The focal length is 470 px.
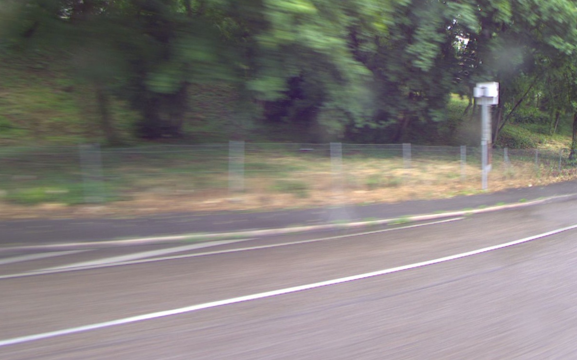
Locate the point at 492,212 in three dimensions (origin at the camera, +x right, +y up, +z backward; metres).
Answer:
(4.70, -0.72, -10.59)

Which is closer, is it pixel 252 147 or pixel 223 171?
pixel 223 171

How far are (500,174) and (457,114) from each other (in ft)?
34.5

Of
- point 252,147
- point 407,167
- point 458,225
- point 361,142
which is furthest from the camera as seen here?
point 361,142

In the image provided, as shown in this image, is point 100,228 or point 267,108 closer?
point 100,228

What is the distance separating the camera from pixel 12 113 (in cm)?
1618

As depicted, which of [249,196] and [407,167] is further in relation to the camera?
[407,167]

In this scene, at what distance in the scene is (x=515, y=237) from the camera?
305 inches

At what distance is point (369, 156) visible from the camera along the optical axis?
16.3 meters

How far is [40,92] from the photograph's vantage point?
1854cm

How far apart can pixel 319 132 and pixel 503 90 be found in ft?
29.9

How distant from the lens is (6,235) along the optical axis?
26.9 ft

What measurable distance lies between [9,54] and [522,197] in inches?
822

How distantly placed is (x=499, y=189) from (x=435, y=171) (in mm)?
2188

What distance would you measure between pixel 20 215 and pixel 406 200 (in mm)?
7919

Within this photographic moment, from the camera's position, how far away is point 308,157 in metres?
14.4

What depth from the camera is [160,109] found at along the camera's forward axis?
13.8m

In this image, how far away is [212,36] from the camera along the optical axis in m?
9.38

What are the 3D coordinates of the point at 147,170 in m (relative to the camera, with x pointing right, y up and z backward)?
(-3.12, 0.22, -10.96)

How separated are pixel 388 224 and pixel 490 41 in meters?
7.66

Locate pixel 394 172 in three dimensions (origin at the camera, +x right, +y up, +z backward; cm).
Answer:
(294, 19, -1281)

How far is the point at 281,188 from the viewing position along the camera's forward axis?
1036 cm

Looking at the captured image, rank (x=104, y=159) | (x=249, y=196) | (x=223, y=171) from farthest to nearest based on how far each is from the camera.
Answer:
1. (x=104, y=159)
2. (x=223, y=171)
3. (x=249, y=196)
